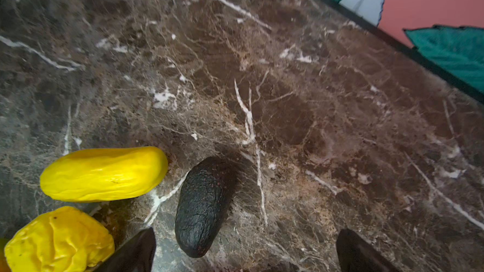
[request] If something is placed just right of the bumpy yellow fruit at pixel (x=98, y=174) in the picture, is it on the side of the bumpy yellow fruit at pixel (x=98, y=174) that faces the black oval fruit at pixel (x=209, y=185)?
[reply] yes
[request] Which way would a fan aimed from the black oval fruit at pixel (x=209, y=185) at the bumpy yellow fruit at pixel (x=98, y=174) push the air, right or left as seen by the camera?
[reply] left
